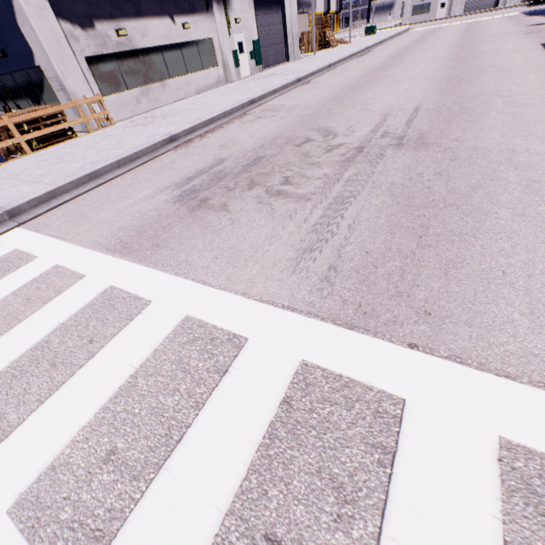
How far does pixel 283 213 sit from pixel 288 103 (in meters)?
9.18

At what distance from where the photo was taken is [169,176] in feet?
21.7

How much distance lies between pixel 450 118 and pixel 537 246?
17.7 ft

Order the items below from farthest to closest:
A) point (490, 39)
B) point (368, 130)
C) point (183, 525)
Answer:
1. point (490, 39)
2. point (368, 130)
3. point (183, 525)

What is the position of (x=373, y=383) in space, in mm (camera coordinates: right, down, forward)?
(805, 887, 2174)

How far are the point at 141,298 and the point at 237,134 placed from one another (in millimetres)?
7097

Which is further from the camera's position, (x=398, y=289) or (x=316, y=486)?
(x=398, y=289)

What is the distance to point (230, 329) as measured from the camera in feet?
9.18

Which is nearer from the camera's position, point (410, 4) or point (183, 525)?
point (183, 525)

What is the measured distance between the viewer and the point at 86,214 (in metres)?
5.61

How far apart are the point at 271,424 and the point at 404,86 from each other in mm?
12918

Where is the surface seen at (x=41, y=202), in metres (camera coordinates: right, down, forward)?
(-5.25, -1.60, 6.19)

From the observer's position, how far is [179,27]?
1506 cm

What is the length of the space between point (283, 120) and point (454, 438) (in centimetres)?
973

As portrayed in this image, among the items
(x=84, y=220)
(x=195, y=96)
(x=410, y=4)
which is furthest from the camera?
(x=410, y=4)

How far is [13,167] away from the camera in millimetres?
8625

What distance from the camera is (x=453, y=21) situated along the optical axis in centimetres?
3884

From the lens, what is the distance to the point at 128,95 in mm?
13492

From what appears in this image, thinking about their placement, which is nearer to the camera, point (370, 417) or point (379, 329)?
point (370, 417)

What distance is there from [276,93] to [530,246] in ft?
44.6

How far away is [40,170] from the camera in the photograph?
7.79m

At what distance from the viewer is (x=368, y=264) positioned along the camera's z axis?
127 inches

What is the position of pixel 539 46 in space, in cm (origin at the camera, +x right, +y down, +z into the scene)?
(1264, -1071, 1291)
